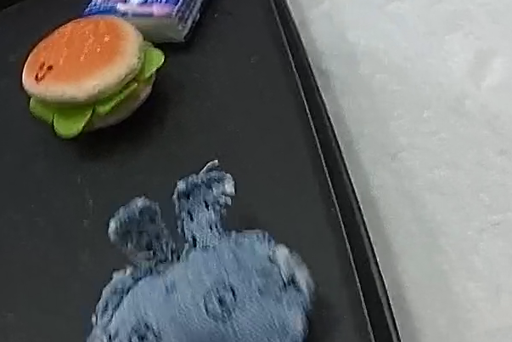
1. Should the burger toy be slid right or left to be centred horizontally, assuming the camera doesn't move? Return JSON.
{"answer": "right"}
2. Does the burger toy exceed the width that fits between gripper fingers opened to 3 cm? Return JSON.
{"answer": true}
